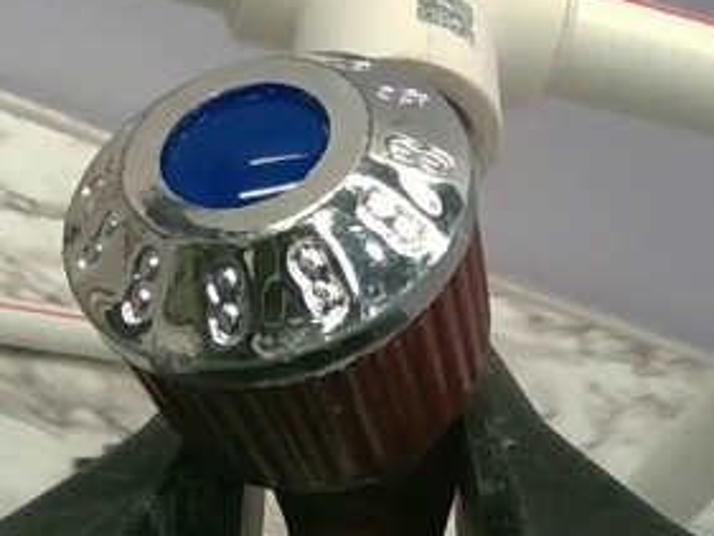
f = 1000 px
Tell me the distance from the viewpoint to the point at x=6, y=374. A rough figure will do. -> 55 cm.
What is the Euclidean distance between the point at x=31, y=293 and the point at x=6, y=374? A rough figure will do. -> 6 cm.
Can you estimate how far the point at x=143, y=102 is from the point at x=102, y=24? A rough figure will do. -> 6 cm.
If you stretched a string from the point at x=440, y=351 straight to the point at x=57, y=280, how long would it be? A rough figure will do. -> 55 cm.
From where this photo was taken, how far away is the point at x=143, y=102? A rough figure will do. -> 69 cm.
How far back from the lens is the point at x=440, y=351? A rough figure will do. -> 9 cm.
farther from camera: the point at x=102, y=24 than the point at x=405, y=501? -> Yes.
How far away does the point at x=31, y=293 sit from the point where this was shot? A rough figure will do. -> 60 cm.
